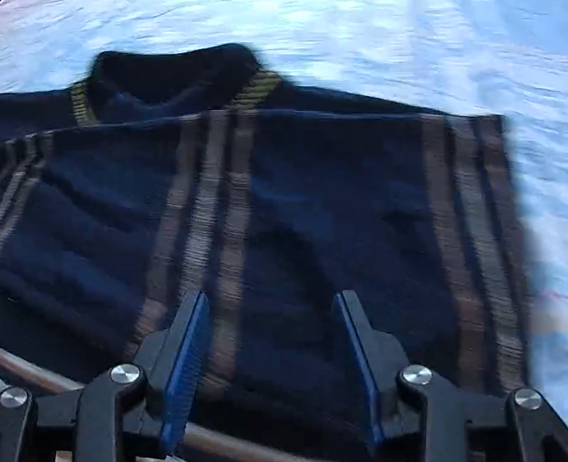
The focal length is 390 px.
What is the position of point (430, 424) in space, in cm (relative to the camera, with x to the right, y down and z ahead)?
(2.8, 3.7, 6.3)

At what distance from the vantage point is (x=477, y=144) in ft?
0.624

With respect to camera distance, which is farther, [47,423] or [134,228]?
[134,228]

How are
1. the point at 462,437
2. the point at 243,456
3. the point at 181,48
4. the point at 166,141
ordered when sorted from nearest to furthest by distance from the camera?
1. the point at 462,437
2. the point at 243,456
3. the point at 166,141
4. the point at 181,48

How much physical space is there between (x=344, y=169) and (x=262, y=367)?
0.106 metres

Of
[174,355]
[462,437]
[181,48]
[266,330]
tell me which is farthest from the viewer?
[181,48]

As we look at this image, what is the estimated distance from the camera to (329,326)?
0.148m

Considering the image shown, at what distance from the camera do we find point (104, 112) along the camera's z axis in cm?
23.9

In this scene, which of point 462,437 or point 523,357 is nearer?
point 462,437

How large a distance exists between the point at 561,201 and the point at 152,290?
241 millimetres

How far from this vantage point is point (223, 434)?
0.128 meters

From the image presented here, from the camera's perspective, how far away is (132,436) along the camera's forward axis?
6.4 cm

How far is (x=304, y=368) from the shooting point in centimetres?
13.8

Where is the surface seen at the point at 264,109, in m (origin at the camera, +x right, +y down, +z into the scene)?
(-0.011, -0.070, 0.214)

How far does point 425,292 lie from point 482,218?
0.052 m

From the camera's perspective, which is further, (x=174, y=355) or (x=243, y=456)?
(x=243, y=456)

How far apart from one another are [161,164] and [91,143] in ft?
0.191

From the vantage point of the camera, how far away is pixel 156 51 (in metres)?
0.321

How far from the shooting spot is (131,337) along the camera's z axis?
147 millimetres

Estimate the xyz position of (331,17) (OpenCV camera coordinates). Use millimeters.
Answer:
(51, -215, 343)

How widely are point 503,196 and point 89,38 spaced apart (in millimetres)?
438

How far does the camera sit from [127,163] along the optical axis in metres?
0.207

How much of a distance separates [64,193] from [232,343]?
0.137 m
